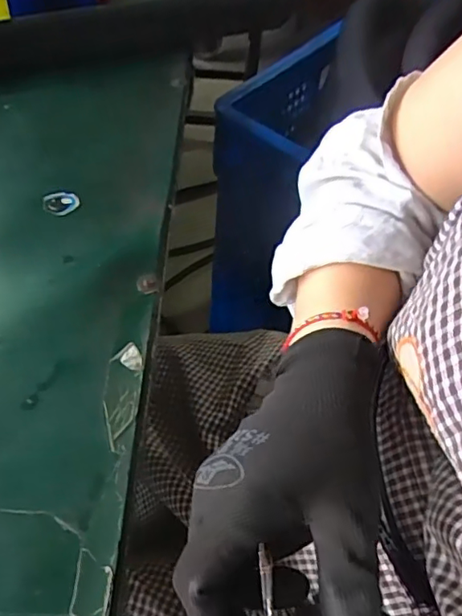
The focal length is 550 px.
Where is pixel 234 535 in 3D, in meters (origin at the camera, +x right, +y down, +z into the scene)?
(0.001, 0.092, 0.209)

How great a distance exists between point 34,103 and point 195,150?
3.981 ft

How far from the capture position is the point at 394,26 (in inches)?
37.68

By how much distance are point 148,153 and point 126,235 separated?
0.403 ft

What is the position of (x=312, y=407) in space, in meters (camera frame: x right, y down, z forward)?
(0.037, 0.046, 0.244)

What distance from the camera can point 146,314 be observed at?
425mm

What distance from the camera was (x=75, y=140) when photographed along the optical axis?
0.56m

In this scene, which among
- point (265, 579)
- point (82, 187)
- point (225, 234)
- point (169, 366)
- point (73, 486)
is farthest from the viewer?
point (225, 234)

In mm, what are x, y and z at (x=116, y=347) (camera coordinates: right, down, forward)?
(-84, 31, 397)

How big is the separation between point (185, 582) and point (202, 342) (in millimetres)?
400

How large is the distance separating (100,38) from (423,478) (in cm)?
55.5

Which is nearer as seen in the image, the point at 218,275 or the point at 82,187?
the point at 82,187

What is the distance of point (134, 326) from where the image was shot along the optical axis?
414mm

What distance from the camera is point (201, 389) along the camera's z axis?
1.760 ft

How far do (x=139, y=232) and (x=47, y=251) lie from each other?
0.250ft

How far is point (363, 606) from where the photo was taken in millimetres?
187

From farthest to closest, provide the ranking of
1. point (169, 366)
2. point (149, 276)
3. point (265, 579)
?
point (169, 366) > point (149, 276) > point (265, 579)

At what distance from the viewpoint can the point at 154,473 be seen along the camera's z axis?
0.46 m

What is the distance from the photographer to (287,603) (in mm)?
237

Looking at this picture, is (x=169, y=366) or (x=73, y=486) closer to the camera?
(x=73, y=486)

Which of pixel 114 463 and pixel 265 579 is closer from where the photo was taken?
pixel 265 579

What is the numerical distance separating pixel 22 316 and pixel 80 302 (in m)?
0.04

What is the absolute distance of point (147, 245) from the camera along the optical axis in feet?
1.52
